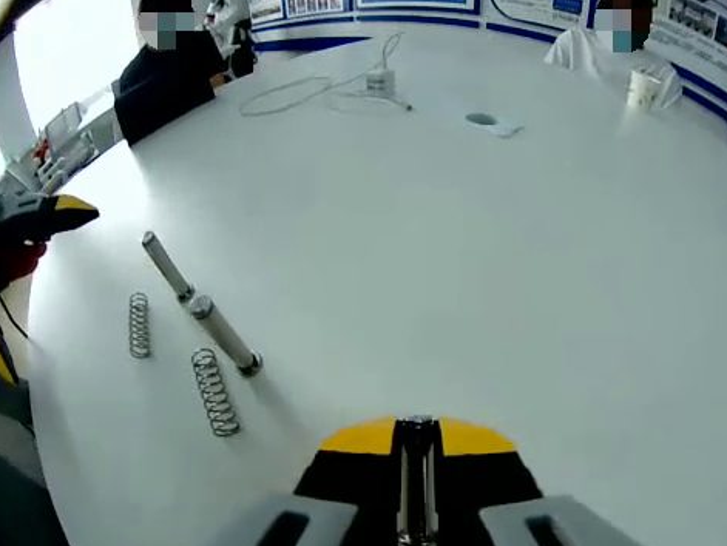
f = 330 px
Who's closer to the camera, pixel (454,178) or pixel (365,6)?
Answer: pixel (454,178)
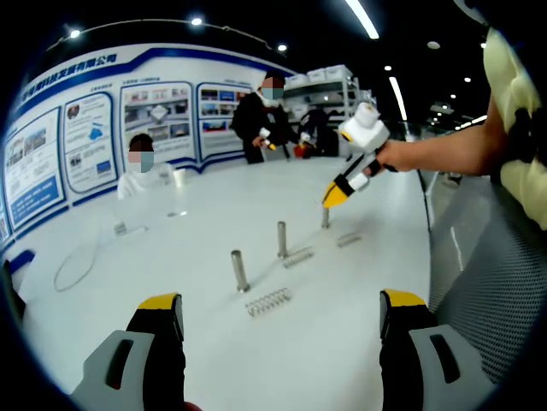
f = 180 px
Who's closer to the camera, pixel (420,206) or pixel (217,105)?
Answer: pixel (420,206)
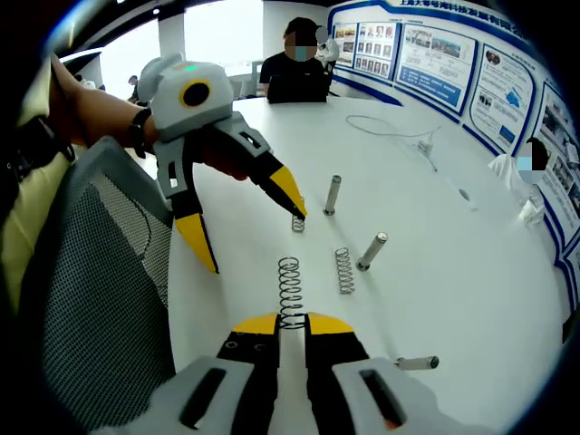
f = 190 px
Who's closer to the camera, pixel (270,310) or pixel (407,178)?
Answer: pixel (270,310)
